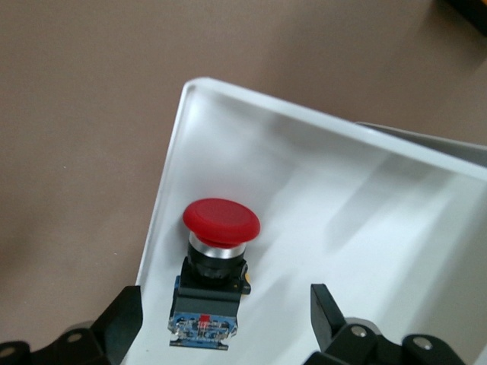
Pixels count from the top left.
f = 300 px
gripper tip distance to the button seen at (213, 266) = 2.9cm
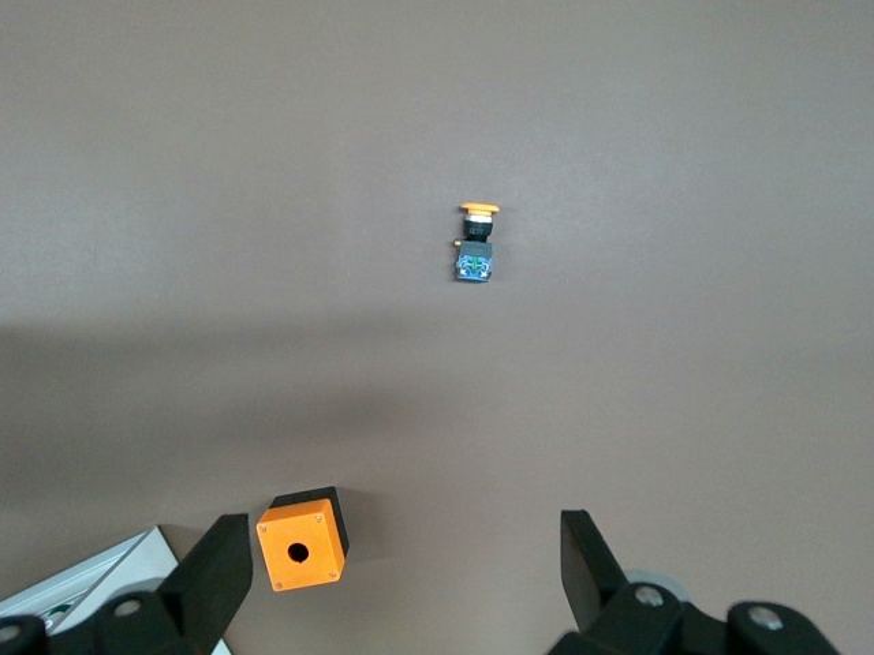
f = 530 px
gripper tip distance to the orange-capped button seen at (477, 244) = 39.5cm
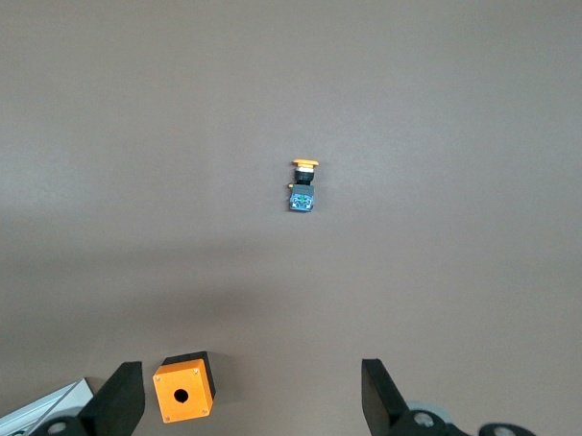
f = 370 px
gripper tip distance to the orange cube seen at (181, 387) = 44.5cm
